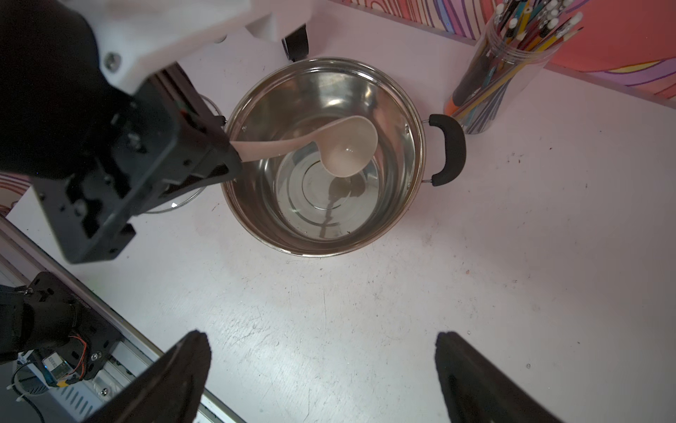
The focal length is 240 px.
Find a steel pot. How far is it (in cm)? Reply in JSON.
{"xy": [313, 213], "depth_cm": 40.9}
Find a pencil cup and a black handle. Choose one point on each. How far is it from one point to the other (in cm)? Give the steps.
Pencil cup: pixel (503, 68), depth ≈ 29.8 cm
Black handle: pixel (454, 134), depth ≈ 28.0 cm
Difference across the image ≈ 11.0 cm
Depth difference = 29.8 − 28.0 = 1.8 cm
Straight-line distance = √(difference across the image² + depth difference²) = √(11.0² + 1.8²) = 11.1 cm
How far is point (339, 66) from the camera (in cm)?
34.1
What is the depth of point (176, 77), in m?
0.10
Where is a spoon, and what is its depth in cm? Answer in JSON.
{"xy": [346, 140], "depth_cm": 35.8}
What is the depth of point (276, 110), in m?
0.38
